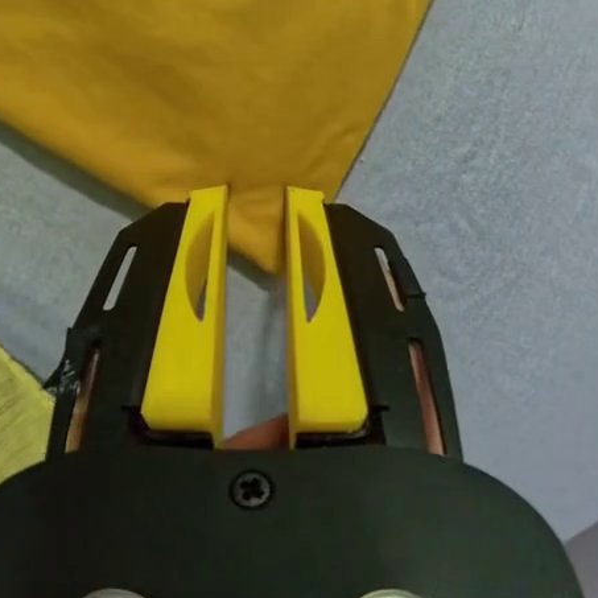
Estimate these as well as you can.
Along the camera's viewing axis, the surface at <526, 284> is 29.9 cm out.
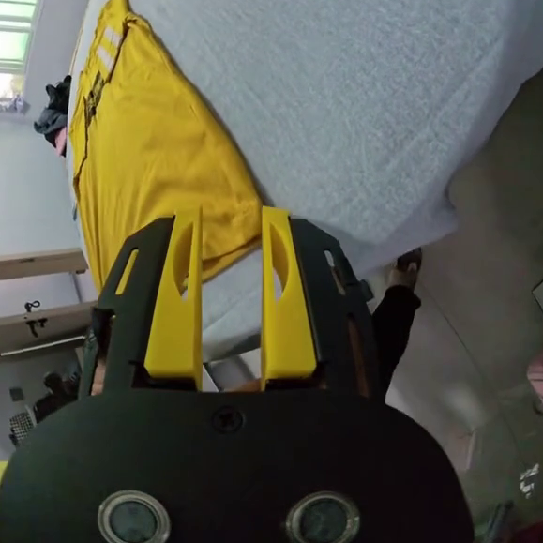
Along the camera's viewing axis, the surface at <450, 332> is 111.0 cm out.
